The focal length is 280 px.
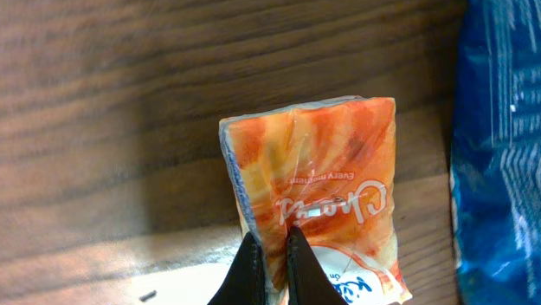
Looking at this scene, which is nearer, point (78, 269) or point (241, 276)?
point (241, 276)

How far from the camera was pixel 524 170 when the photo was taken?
90 mm

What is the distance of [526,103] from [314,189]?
0.069m

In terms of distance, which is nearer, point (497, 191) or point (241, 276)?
point (241, 276)

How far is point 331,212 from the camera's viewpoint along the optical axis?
0.319 feet

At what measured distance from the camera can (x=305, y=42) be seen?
0.104 metres

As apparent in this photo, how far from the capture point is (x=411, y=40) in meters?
0.110

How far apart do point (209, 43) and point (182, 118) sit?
1.11 inches

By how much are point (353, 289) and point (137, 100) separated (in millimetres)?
104

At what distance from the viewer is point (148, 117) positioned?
9.9 cm

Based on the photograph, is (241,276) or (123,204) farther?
(123,204)

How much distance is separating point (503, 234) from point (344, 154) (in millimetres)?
65

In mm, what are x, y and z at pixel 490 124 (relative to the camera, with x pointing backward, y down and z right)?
(-91, -9, 72)

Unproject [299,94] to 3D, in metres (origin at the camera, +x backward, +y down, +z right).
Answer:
(-0.106, -0.022, 0.011)

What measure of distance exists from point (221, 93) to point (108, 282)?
0.082 meters

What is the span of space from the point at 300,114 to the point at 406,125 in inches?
2.07

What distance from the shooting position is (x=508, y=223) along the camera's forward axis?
0.097m

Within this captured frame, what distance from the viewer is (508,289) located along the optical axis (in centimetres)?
10.4

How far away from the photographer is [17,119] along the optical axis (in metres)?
0.093

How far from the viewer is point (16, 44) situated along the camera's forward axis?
90 mm

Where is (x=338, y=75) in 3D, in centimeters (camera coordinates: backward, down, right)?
(-10.7, -2.9, 2.6)
